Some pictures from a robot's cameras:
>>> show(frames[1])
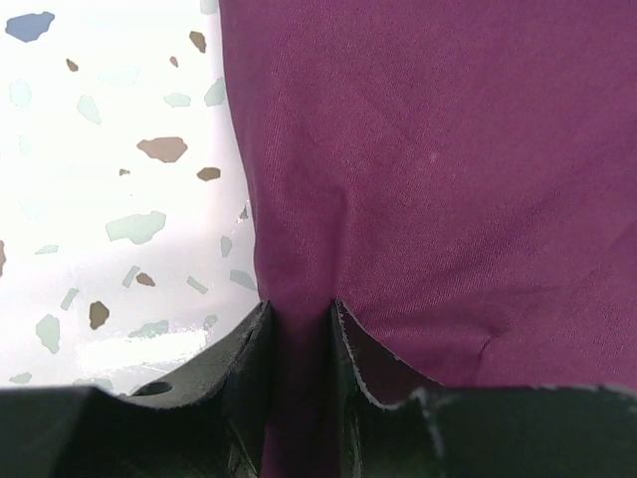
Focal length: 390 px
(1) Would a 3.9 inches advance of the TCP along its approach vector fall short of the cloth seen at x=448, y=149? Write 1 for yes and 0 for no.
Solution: 0
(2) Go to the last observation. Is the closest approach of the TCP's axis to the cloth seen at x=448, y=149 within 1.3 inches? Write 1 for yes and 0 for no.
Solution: 0
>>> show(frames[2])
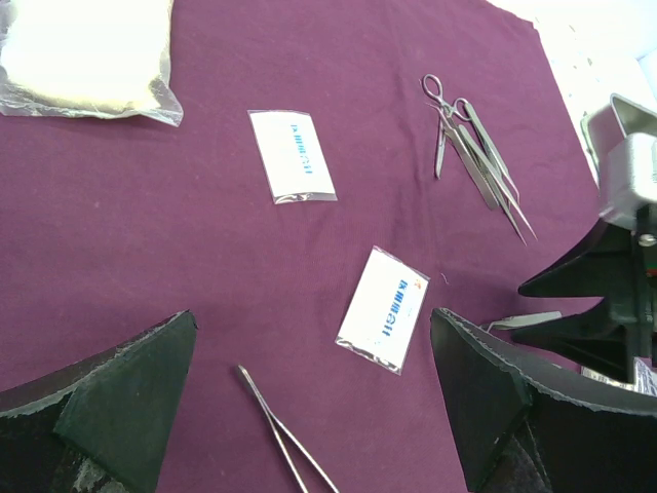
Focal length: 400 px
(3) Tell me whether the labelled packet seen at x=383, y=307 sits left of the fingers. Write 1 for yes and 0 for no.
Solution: 0
